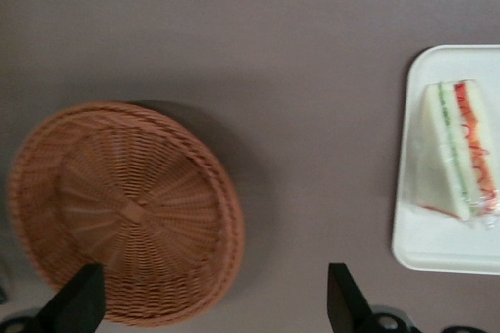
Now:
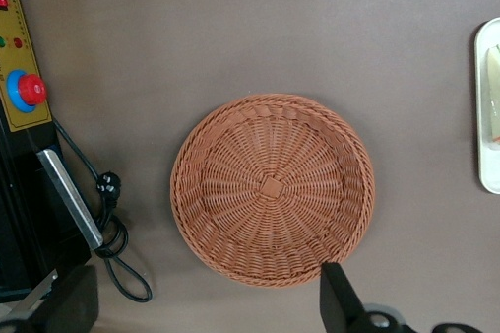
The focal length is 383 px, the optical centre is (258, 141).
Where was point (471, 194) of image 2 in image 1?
[382, 263]
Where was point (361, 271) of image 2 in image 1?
[239, 320]
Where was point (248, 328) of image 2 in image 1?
out of view
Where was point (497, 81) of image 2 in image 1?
[426, 132]
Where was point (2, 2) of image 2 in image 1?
out of view
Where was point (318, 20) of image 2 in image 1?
[207, 14]
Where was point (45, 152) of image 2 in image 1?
out of view
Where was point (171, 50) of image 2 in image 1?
[29, 27]
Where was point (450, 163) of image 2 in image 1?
[359, 219]
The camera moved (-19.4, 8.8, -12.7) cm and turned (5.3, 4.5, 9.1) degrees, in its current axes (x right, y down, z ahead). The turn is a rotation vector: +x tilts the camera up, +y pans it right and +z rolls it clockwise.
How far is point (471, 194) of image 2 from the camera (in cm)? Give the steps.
In image 1: (382, 263)
Lens distortion: small
Corrected for the turn = (382, 263) rotated by (-5.3, -4.5, -9.1) degrees = (373, 280)
Shift in x = 373 − 471 = -98 px
Pixels from centre = 373 − 258 = 115 px
Depth = (focal length × move right − pixels from centre × move ahead) ÷ shift = (383 × (-19.4) − 115 × (-12.7)) ÷ (-98) = (-7430.2 − (-1460.5)) ÷ (-98) = -5969.7 ÷ (-98) = 60.9 cm
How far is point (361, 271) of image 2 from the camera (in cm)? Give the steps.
In image 1: (239, 320)
Lens distortion: small
Corrected for the turn = (239, 320) rotated by (-5.3, -4.5, -9.1) degrees = (240, 369)
Shift in x = 240 − 361 = -121 px
Pixels from centre = 240 − 258 = -18 px
Depth = (focal length × move right − pixels from centre × move ahead) ÷ shift = (383 × (-19.4) − (-18) × (-12.7)) ÷ (-121) = (-7430.2 − 228.6) ÷ (-121) = -7658.8 ÷ (-121) = 63.3 cm
